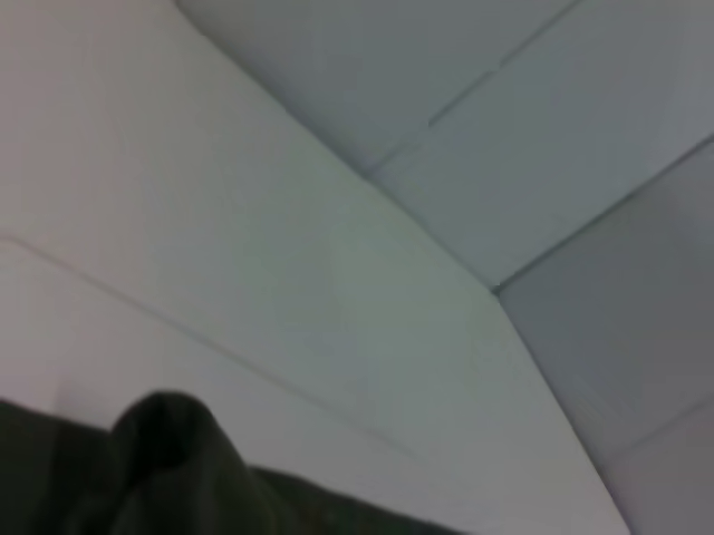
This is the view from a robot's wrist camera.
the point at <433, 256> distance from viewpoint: 104.2 cm
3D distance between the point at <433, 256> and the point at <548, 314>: 24.6 cm
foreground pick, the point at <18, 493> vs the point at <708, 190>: the point at <18, 493>
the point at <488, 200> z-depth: 109.0 cm
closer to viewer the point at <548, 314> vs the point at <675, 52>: the point at <675, 52>
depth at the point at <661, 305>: 102.5 cm
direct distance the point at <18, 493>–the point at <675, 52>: 102.0 cm
